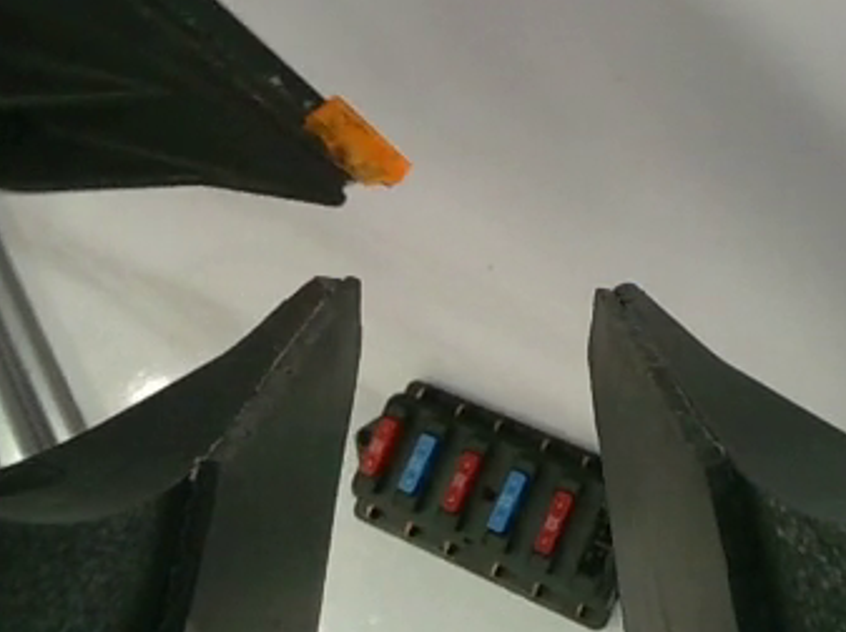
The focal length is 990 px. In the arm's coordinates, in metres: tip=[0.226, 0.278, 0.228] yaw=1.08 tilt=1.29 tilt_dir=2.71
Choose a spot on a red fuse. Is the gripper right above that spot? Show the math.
Red fuse: at (561, 512)
Going straight down, the gripper lands at: (595, 474)
Offset right in the picture ≈ -0.008 m
Offset up in the picture ≈ -0.015 m
Picture right, in the arm's axes = (cos(yaw), sin(yaw)) = (cos(1.08), sin(1.08)) = (0.471, 0.882)
Picture up, in the arm's axes = (-sin(yaw), cos(yaw)) = (-0.882, 0.471)
Move = offset right * picture right + offset up * picture up = -0.008 * (0.471, 0.882) + (-0.015) * (-0.882, 0.471) = (0.009, -0.014) m
New position = tip + move = (0.226, 0.278) + (0.009, -0.014) = (0.235, 0.264) m
Distance to move = sqrt(0.009^2 + (-0.014)^2) = 0.017 m
Lined up (within 0.02 m)? 0.017 < 0.02, so yes
